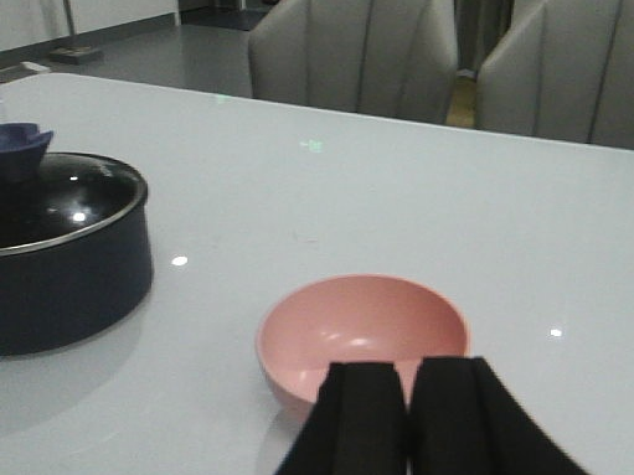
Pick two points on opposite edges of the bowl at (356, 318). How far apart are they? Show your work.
Real span ~ 13.4 cm
Opposite edges: (258, 353), (465, 324)
Apparent span = sqrt((465 - 258)**2 + (353 - 324)**2) = 209 px
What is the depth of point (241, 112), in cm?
93.9
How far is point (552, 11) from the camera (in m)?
1.23
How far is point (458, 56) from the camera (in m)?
1.26
